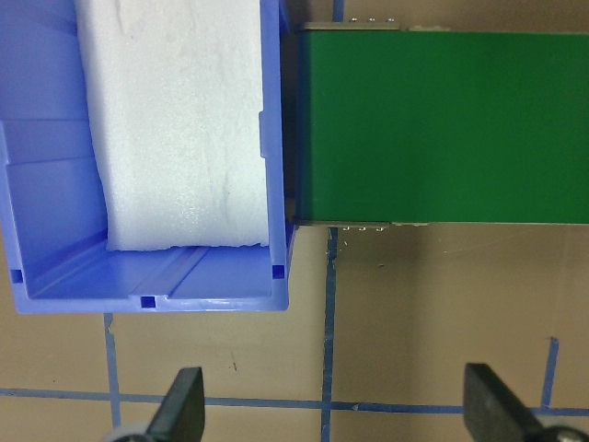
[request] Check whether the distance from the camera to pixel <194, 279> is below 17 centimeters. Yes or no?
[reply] no
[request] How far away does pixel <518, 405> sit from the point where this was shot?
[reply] 11.5 centimeters
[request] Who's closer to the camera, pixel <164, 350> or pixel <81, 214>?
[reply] pixel <81, 214>
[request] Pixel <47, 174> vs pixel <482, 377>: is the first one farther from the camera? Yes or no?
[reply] yes
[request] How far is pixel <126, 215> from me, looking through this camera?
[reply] 40.4 centimeters
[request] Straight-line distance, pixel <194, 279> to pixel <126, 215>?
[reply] 11.3 centimeters
